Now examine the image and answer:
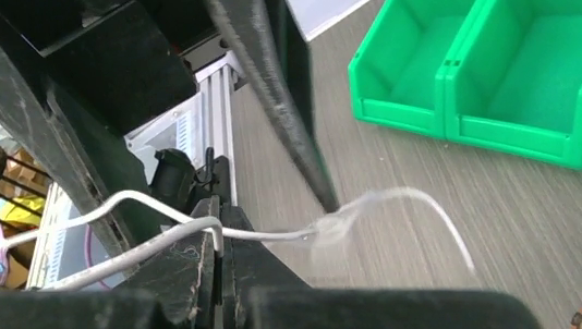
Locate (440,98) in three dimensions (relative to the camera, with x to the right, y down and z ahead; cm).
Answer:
(14.3, -6.4, 47.9)

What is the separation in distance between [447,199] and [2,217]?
2.668m

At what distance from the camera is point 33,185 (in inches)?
93.34

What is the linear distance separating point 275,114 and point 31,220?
8.779 ft

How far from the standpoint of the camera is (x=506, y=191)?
46.7 cm

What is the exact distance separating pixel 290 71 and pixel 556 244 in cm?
35.2

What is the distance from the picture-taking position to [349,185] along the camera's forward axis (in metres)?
0.576

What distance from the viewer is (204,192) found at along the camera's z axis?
0.669 metres

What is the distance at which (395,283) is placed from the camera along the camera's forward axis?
0.487 metres

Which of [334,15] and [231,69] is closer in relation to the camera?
[334,15]

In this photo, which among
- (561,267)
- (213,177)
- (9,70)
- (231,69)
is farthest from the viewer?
(231,69)

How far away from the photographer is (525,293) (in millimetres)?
419

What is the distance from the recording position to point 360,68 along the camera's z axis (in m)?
0.553

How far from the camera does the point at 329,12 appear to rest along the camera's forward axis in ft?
2.657

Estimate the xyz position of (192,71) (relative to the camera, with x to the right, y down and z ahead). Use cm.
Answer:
(-4.0, -3.7, 18.5)

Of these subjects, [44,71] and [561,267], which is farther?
[561,267]

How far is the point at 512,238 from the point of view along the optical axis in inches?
17.49

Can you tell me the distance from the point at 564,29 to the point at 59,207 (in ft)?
3.201

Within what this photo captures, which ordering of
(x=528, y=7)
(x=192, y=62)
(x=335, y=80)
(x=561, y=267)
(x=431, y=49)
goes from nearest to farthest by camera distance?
(x=192, y=62) < (x=561, y=267) < (x=528, y=7) < (x=431, y=49) < (x=335, y=80)

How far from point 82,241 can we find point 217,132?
0.370 metres

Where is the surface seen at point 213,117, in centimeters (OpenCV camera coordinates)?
(-13.8, -8.3, 81.5)

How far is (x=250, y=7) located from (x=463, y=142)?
396 millimetres

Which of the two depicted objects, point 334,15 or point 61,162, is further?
point 334,15
